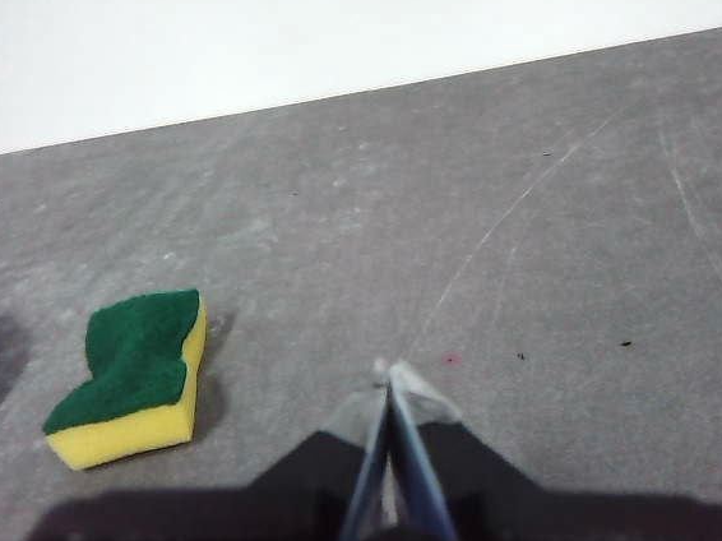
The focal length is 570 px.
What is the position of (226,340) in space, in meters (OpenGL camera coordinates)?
(-0.085, -0.044, -0.369)

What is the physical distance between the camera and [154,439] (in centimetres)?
28.5

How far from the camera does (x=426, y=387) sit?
0.299 metres

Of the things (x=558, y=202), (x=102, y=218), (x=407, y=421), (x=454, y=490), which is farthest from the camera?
(x=102, y=218)

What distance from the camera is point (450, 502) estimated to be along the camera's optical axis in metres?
0.074

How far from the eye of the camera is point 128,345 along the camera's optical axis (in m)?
0.323

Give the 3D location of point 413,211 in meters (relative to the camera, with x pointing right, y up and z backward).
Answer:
(0.043, 0.048, -0.462)

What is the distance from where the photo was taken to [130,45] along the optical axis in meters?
0.754

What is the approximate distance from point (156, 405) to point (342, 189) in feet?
0.948

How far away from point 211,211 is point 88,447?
0.962 ft

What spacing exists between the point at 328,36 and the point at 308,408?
0.561m

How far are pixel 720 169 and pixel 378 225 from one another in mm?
257

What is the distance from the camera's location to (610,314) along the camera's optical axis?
1.027 ft

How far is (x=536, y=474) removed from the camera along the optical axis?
24.3 cm

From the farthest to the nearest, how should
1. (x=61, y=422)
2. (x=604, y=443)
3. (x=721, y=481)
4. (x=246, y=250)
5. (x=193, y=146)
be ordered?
(x=193, y=146), (x=246, y=250), (x=61, y=422), (x=604, y=443), (x=721, y=481)

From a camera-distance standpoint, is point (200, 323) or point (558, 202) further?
point (558, 202)

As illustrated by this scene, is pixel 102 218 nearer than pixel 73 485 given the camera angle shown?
No

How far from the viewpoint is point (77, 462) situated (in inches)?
11.23

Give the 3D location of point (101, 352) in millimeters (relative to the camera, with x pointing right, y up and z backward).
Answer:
(-145, -46, -333)

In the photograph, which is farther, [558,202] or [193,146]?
[193,146]

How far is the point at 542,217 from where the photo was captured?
411mm

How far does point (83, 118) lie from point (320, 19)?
0.358 metres

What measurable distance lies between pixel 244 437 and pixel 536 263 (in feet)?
0.677
